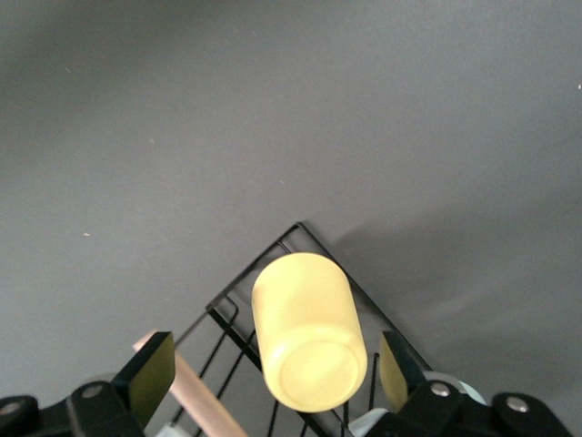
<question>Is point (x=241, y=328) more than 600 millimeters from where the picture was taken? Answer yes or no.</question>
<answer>No.</answer>
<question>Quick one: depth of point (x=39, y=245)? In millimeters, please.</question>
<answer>Roughly 384 millimeters.</answer>
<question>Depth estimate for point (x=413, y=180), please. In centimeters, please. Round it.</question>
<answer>Roughly 31 centimeters.</answer>
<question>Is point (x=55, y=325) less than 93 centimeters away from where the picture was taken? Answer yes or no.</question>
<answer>Yes.</answer>
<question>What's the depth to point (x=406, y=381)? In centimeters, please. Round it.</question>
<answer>Roughly 11 centimeters.</answer>
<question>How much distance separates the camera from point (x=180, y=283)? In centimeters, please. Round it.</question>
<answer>Roughly 36 centimeters.</answer>
